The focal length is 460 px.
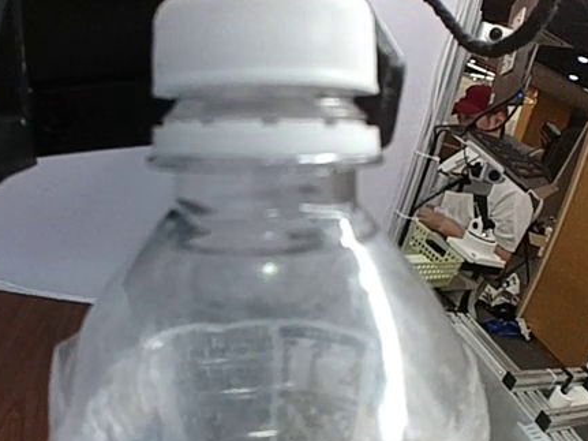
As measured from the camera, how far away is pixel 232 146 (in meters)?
0.060

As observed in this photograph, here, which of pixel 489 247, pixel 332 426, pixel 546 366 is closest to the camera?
pixel 332 426

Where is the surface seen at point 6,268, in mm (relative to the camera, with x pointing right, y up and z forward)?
(-494, -78, 679)

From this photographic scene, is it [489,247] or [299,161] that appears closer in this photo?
[299,161]

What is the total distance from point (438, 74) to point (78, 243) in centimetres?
67.1

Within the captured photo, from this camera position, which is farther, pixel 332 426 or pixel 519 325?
pixel 519 325

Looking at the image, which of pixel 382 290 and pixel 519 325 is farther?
pixel 519 325

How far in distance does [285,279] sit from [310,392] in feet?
0.052

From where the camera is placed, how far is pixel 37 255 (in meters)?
0.688

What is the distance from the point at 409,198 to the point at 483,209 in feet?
2.353

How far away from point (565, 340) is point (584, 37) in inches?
100.72

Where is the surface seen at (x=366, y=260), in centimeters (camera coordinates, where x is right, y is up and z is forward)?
(1.1, -0.6, 6.9)

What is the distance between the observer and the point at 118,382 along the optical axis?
54mm

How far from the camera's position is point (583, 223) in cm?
253.8

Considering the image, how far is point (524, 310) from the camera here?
295.1 centimetres

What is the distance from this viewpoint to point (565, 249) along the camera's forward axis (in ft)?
8.752

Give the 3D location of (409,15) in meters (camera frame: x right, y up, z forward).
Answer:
(0.195, 0.337, 0.695)

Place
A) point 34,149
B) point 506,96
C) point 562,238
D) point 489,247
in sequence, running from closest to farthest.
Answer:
point 34,149 < point 506,96 < point 489,247 < point 562,238

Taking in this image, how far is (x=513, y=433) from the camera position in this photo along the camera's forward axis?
62.5 centimetres

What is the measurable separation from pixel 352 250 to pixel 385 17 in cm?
71.8

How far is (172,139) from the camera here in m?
0.063

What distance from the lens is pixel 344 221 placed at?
0.068 m

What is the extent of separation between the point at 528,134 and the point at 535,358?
1.902 m
